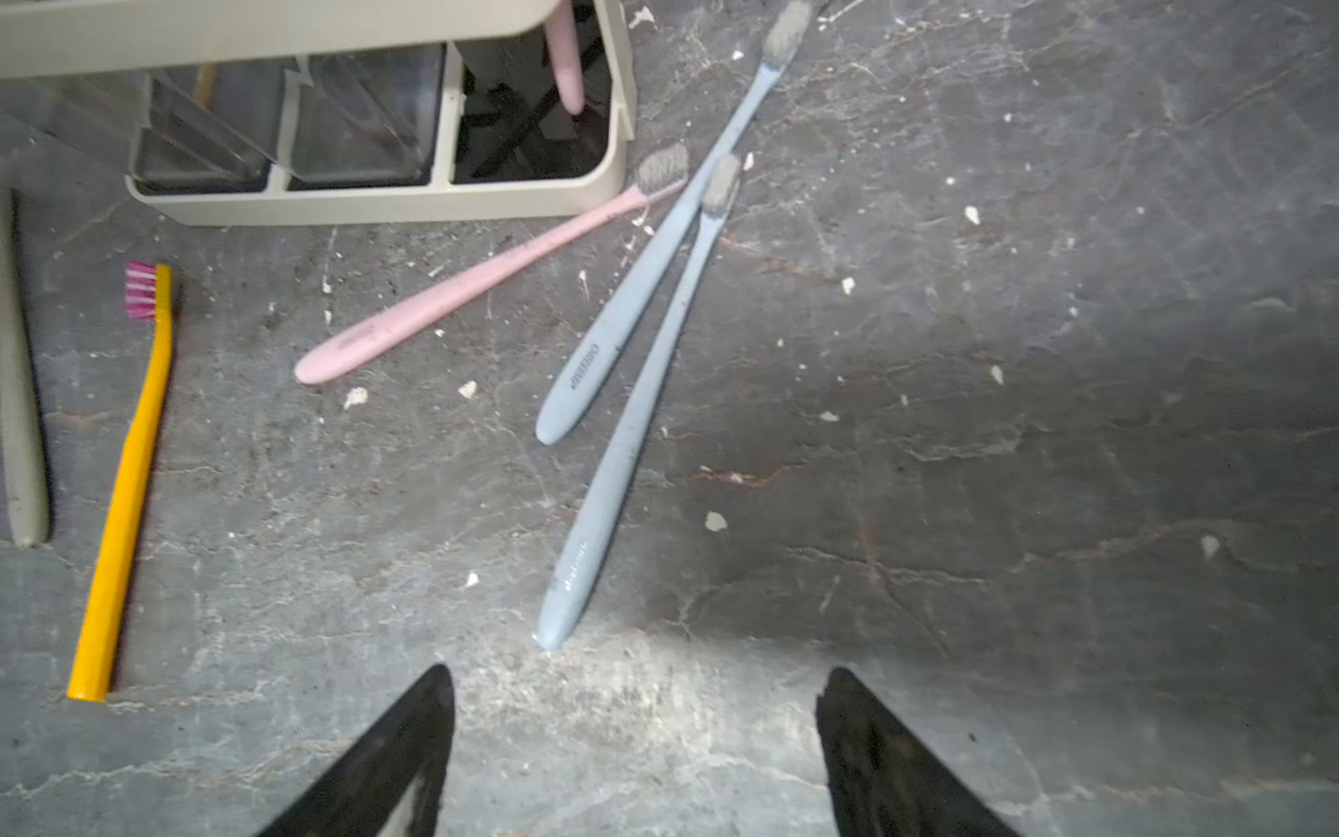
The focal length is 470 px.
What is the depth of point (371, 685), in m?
0.19
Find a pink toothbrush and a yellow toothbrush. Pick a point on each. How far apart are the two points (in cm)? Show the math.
Pink toothbrush: pixel (662, 172), depth ≈ 18.1 cm
Yellow toothbrush: pixel (146, 280), depth ≈ 21.0 cm
Gap in the image plane ≈ 23.2 cm
Depth gap = 21.0 − 18.1 = 2.9 cm
Distance = √(gap in the image plane² + depth gap²) = √(23.2² + 2.9²) = 23.4 cm
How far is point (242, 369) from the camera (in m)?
0.21
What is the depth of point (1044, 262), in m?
0.17
